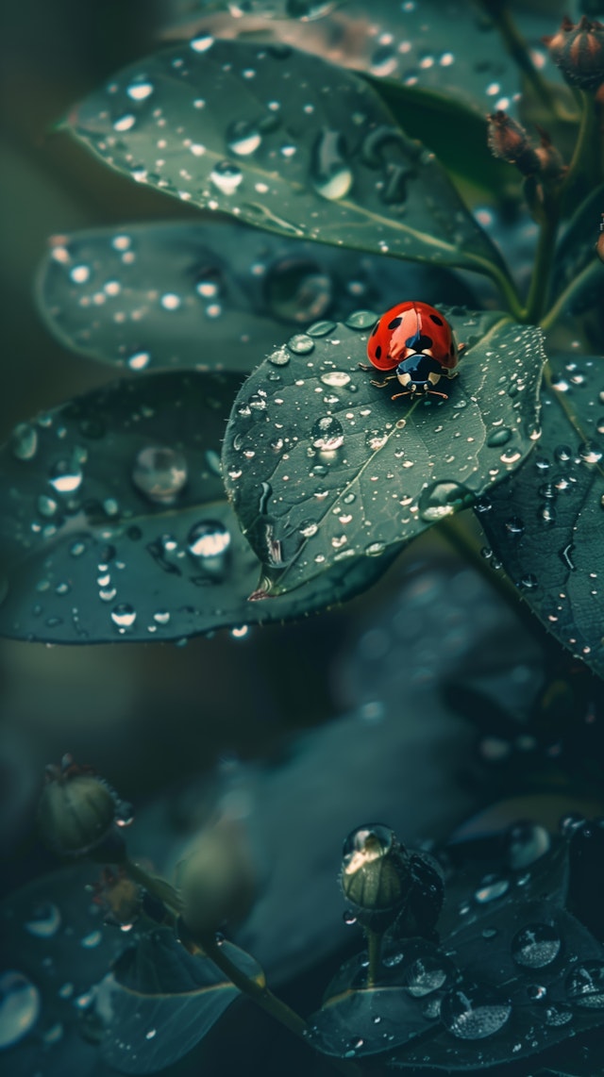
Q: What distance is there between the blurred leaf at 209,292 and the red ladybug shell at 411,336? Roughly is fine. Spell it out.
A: three centimetres
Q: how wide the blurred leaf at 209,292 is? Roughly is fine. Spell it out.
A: one centimetre
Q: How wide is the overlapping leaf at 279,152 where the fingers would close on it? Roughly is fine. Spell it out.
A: one centimetre
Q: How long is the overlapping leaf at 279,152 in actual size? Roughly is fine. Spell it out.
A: three centimetres
